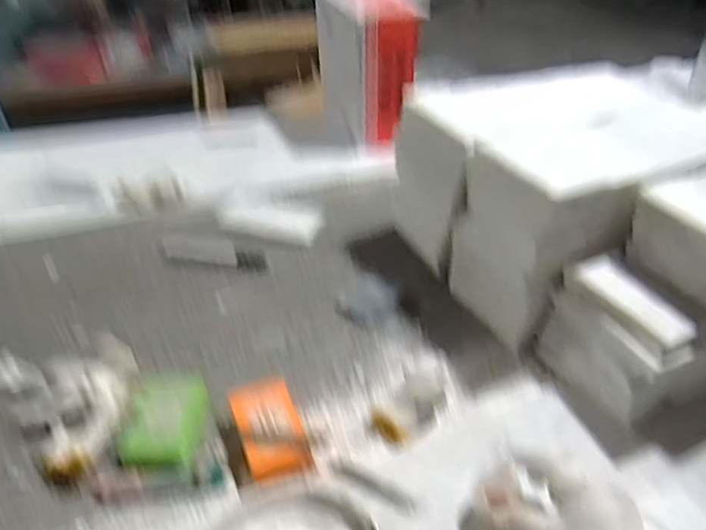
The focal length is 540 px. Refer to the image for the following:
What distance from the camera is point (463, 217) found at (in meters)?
0.73

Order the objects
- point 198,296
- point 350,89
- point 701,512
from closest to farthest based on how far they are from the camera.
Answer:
point 701,512 → point 198,296 → point 350,89

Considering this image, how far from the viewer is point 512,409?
1.937ft

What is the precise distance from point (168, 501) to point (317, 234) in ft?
1.53

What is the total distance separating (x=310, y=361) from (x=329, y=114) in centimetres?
69.6

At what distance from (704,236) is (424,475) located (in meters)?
0.38

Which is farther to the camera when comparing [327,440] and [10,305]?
[10,305]

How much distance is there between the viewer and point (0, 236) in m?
0.87

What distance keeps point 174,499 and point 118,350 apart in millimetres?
194

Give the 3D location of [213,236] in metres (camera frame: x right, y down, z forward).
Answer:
(-0.203, -0.039, 0.864)

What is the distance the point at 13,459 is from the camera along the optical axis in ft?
1.85

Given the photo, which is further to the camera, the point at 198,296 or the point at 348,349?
the point at 198,296

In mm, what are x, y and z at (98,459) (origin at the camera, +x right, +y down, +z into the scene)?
(-235, 184, 529)

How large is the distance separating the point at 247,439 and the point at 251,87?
2291 mm

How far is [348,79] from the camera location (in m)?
1.08

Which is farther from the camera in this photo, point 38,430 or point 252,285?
point 252,285

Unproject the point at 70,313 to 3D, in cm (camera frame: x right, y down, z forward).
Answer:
(-34.8, 6.5, 73.4)

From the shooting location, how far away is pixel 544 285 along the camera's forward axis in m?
0.62

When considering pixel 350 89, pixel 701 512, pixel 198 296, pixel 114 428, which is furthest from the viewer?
pixel 350 89

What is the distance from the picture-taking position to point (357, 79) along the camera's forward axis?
3.471ft

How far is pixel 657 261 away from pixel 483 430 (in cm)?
27.6

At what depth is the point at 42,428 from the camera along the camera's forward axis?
22.81 inches

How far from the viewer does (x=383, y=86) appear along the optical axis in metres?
1.07
